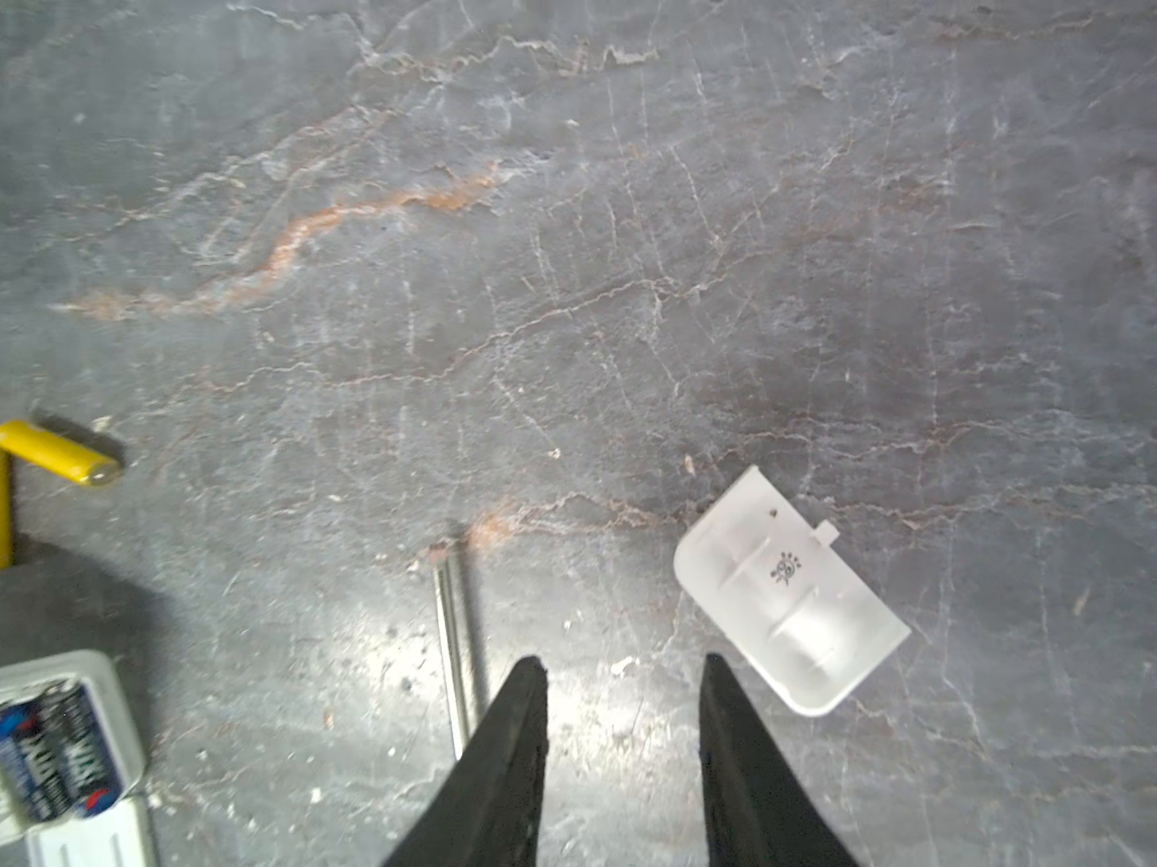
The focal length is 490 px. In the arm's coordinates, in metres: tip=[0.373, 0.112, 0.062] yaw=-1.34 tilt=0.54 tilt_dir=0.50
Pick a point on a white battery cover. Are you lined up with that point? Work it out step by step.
White battery cover: at (789, 593)
Where the gripper would land: (645, 604)
Offset right in the picture ≈ 0.040 m
Offset up in the picture ≈ 0.006 m
Picture right, in the arm's axes = (cos(yaw), sin(yaw)) = (cos(-1.34), sin(-1.34)) = (0.229, -0.973)
Picture up, in the arm's axes = (-sin(yaw), cos(yaw)) = (0.973, 0.229)
Move = offset right · picture right + offset up · picture up = 0.040 · (0.229, -0.973) + 0.006 · (0.973, 0.229) = (0.015, -0.038) m
Target = tip + move = (0.373, 0.112) + (0.015, -0.038) = (0.388, 0.074) m
Length of the move = √(0.015² + (-0.038)²) = 0.041 m
Lined up (within 0.02 m)? 0.041 ≥ 0.02, so no
